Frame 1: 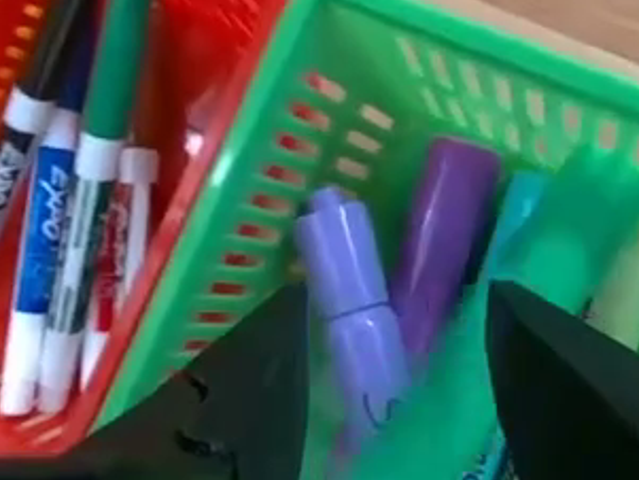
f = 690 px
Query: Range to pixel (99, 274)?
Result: Roughly 20 centimeters.
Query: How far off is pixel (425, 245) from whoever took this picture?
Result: I'd say 15 centimeters.
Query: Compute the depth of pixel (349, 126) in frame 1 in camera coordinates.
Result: It's about 16 centimeters away.
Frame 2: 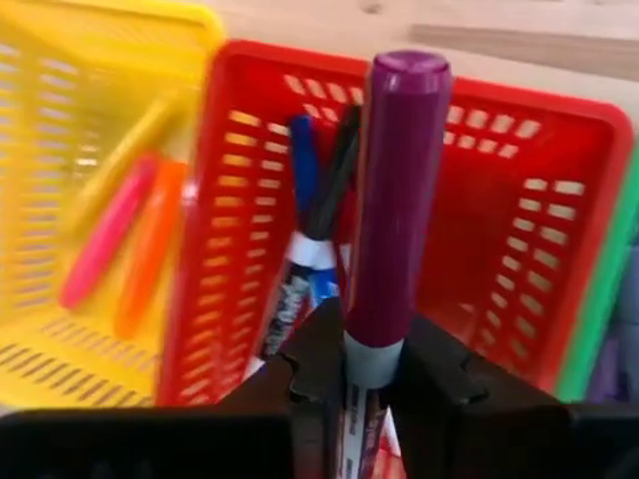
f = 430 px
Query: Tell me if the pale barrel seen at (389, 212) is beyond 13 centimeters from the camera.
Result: No.
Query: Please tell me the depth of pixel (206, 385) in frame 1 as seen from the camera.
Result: The camera is 7 centimeters from pixel (206, 385) in frame 1.
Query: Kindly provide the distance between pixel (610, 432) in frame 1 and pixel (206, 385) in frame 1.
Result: Somewhere around 4 centimeters.
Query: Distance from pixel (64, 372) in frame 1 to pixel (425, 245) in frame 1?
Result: I'd say 12 centimeters.
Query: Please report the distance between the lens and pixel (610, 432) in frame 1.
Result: The camera is 7 centimeters from pixel (610, 432) in frame 1.
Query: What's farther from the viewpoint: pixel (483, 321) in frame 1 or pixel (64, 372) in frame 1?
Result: It's pixel (64, 372) in frame 1.
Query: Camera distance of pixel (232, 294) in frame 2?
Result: Its depth is about 16 centimeters.
